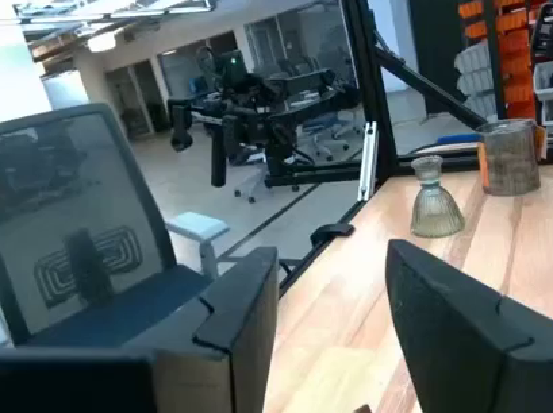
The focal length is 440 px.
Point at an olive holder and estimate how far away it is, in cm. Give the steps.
Location: (436, 201)
Edge pixels: (438, 155), (438, 236)
Size in pixels = 236 − 155 = 81 px
True size ≈ 10.1 cm
Depth = focal length × true size / size in pixels = 440 × 10.1 / 81 = 54.9 cm
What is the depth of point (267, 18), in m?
4.796
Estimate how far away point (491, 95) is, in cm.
293.8
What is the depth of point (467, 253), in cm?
49.0
